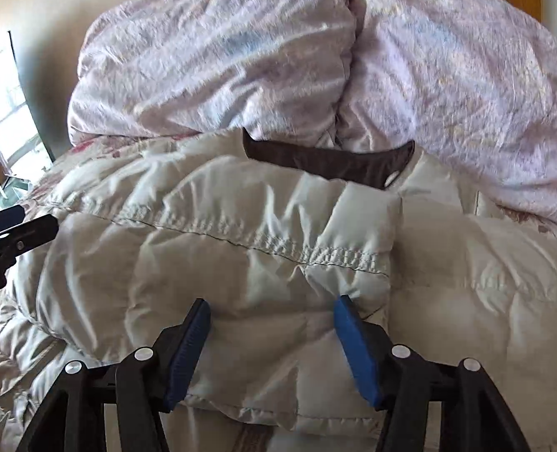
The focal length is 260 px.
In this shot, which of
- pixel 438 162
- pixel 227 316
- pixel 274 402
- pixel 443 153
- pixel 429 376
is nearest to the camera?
pixel 429 376

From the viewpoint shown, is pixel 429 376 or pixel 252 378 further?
pixel 252 378

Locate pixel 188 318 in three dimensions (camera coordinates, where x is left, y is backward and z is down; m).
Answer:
(0.036, -0.093, 0.036)

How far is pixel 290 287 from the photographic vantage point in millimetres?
117

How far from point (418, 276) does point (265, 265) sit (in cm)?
10.1

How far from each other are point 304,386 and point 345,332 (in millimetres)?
30

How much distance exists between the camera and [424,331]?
0.392ft

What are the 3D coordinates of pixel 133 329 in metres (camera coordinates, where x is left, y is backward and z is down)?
(0.075, -0.110, 0.053)

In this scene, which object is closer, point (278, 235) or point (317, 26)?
point (278, 235)

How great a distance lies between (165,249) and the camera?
128 mm

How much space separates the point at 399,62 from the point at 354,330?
0.322 metres

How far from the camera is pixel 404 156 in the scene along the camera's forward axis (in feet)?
0.764

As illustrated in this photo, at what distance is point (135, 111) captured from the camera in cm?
36.3

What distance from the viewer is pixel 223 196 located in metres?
0.141

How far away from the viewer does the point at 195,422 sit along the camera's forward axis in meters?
0.096

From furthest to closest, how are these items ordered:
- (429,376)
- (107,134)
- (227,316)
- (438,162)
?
(107,134) → (438,162) → (227,316) → (429,376)

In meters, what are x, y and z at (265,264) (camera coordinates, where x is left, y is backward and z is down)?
(0.006, -0.124, 0.019)

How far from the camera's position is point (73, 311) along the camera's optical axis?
0.112 meters

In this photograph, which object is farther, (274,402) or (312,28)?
(312,28)

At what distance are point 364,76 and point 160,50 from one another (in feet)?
1.054

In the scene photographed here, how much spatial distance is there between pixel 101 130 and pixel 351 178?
0.407m

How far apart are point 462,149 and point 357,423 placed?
0.333 meters

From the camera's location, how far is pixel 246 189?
0.468ft
